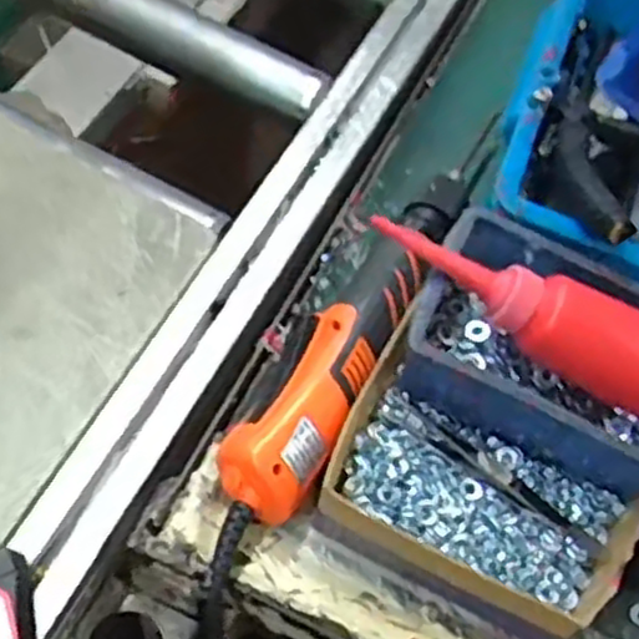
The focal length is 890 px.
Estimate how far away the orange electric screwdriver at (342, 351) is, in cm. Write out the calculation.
Edge pixels: (442, 174), (249, 511)
True size across the view ≈ 20.5 cm
Size in pixels = √((442 − 249)² + (511 − 174)²) = 388 px
Distance = focal length × true size / size in pixels = 890 × 20.5 / 388 = 47.0 cm
